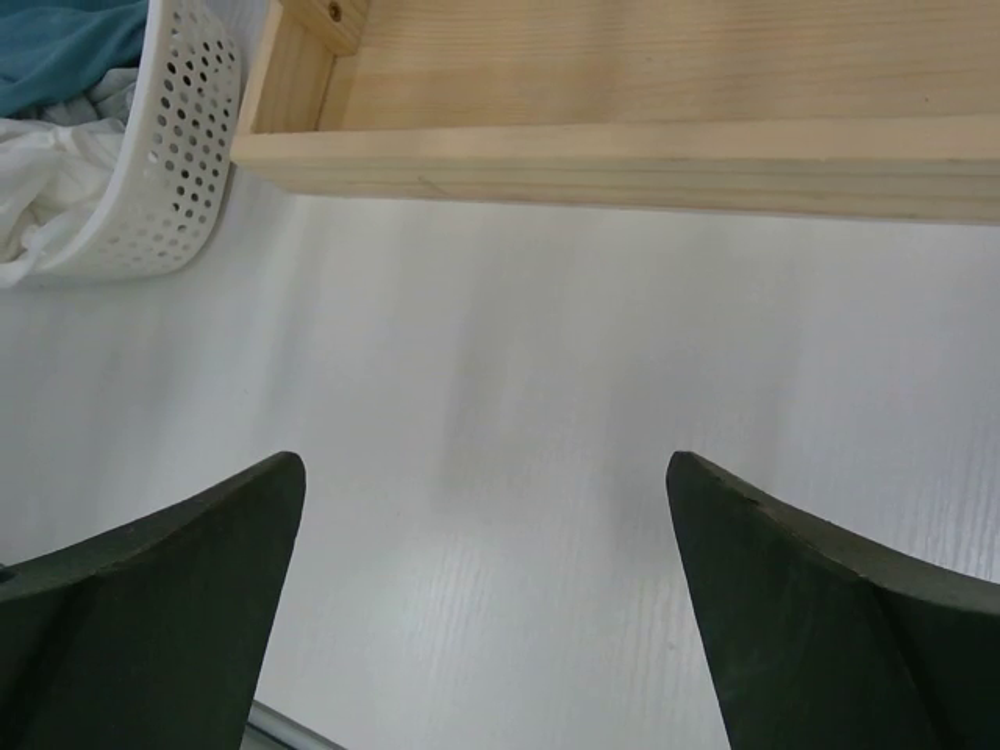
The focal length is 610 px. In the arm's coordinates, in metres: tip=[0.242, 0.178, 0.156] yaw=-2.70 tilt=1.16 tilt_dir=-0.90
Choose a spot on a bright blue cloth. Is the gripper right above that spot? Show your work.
Bright blue cloth: at (60, 46)
Going straight down, the gripper lands at: (634, 492)
Offset right in the picture ≈ -0.323 m
Offset up in the picture ≈ 0.274 m
Picture right, in the arm's axes = (cos(yaw), sin(yaw)) = (cos(-2.70), sin(-2.70)) = (-0.904, -0.427)
Picture up, in the arm's axes = (-sin(yaw), cos(yaw)) = (0.427, -0.904)
Move = offset right · picture right + offset up · picture up = -0.323 · (-0.904, -0.427) + 0.274 · (0.427, -0.904) = (0.409, -0.110) m
Target = tip + move = (0.242, 0.178) + (0.409, -0.110) = (0.651, 0.068) m
Distance to move = √(0.409² + (-0.110)²) = 0.424 m
Lined up (within 0.02 m)? 0.424 ≥ 0.02, so no
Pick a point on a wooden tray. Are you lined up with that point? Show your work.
Wooden tray: at (599, 74)
Going straight down, the gripper lands at: (634, 492)
Offset right in the picture ≈ -0.005 m
Offset up in the picture ≈ 0.209 m
Picture right, in the arm's axes = (cos(yaw), sin(yaw)) = (cos(-2.70), sin(-2.70)) = (-0.904, -0.427)
Picture up, in the arm's axes = (-sin(yaw), cos(yaw)) = (0.427, -0.904)
Move = offset right · picture right + offset up · picture up = -0.005 · (-0.904, -0.427) + 0.209 · (0.427, -0.904) = (0.094, -0.187) m
Target = tip + move = (0.242, 0.178) + (0.094, -0.187) = (0.336, -0.009) m
Distance to move = √(0.094² + (-0.187)²) = 0.209 m
Lined up (within 0.02 m)? 0.209 ≥ 0.02, so no
